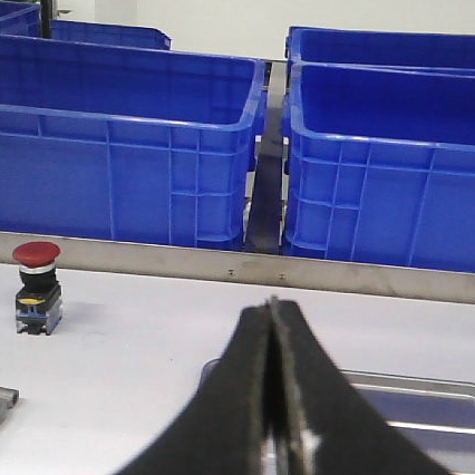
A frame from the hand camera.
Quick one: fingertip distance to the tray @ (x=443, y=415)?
14 in

